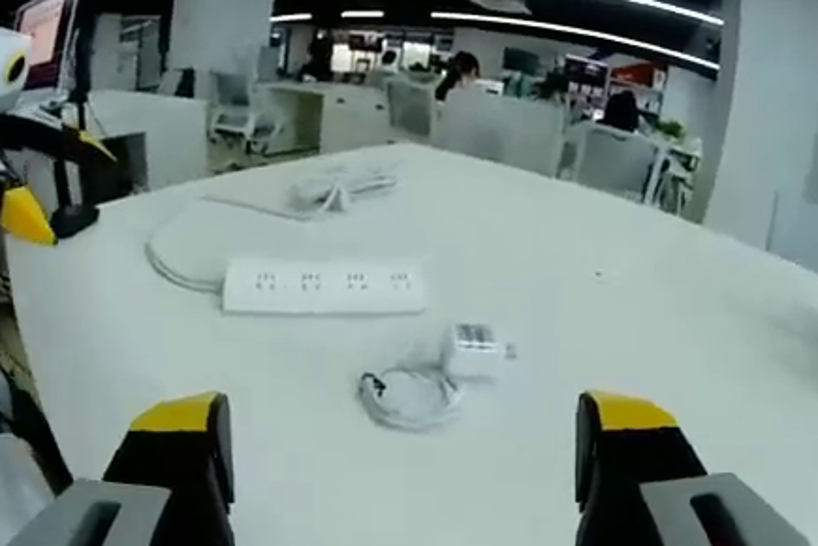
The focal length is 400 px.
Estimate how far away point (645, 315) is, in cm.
43.6
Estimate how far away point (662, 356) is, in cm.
35.6
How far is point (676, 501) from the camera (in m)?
0.049
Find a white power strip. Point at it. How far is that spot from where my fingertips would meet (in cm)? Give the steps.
Where the fingertips would meet: pixel (435, 391), depth ≈ 12.8 cm
White power strip: pixel (260, 287), depth ≈ 36.9 cm
Ahead = object depth - fingertip depth = 36.9 - 12.8 = 24.1 cm
Right of the fingertips ≈ -15.1 cm
Down from the fingertips ≈ 0.2 cm
Distance = √(ahead² + right² + down²) = √(24.1² + (-15.1)² + 0.2²) = 28.4 cm
